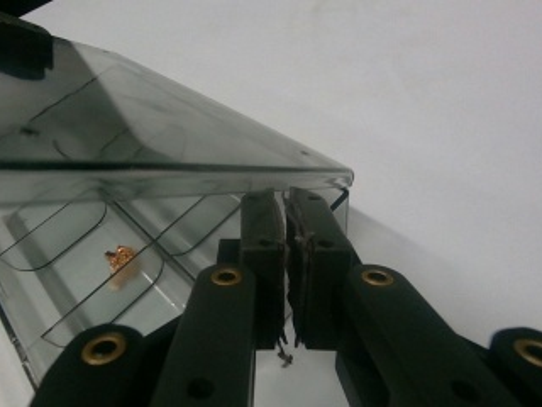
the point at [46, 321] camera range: 6.8 inches
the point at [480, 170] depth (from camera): 7.6 inches
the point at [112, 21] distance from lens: 15.4 inches
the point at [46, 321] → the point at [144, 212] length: 2.9 inches
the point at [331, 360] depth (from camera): 5.8 inches
